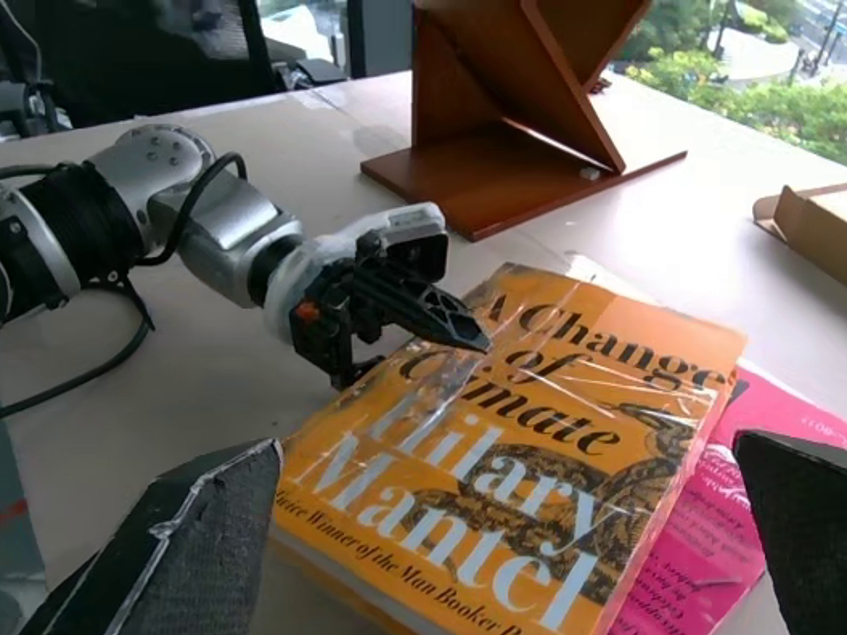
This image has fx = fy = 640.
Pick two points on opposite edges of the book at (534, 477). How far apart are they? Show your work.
Real size: about 15.3 cm
Edges: (356, 384), (651, 538)
Size in pixels = sqrt((651 - 356)^2 + (538 - 384)^2) = 333 px
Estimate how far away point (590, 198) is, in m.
0.566
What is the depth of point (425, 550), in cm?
24.0
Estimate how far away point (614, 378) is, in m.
0.313
